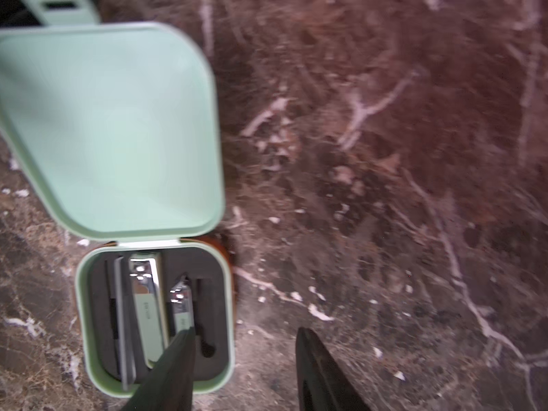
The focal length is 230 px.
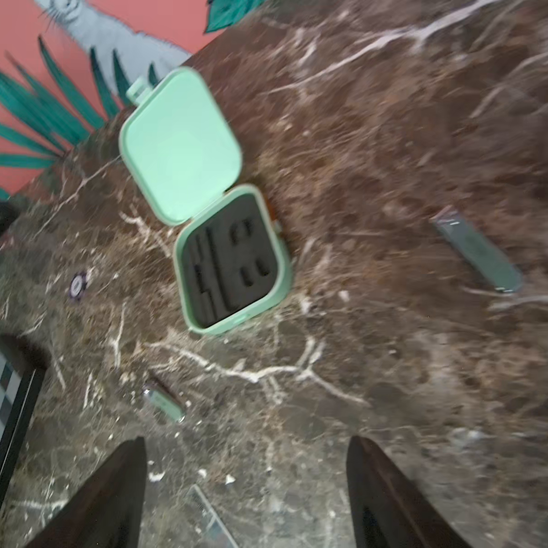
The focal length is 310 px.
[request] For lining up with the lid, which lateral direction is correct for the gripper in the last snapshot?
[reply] left
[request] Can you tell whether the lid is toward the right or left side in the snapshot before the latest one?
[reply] left
